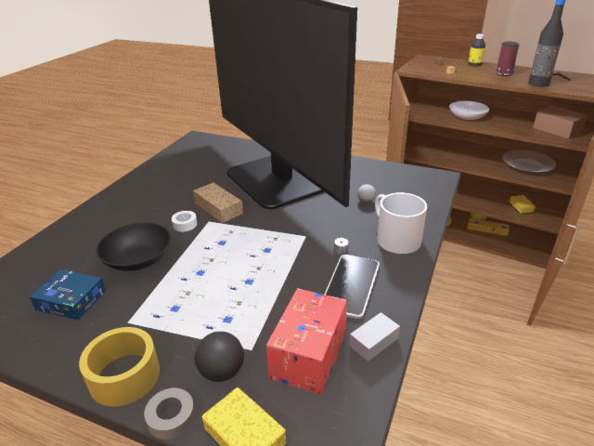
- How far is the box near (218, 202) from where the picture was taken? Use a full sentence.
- The box near (218, 202) is at a depth of 981 mm.
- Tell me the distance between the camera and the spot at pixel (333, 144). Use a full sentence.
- Judging by eye, the spot at pixel (333, 144) is 846 mm from the camera.
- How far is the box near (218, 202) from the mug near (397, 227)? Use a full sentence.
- The direct distance between the box near (218, 202) and the mug near (397, 227) works out to 374 mm.
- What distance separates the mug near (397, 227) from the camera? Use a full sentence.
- Seen from the camera, the mug near (397, 227) lies at a depth of 845 mm.
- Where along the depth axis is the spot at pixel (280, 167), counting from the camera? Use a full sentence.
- The camera's distance to the spot at pixel (280, 167) comes out to 1085 mm.
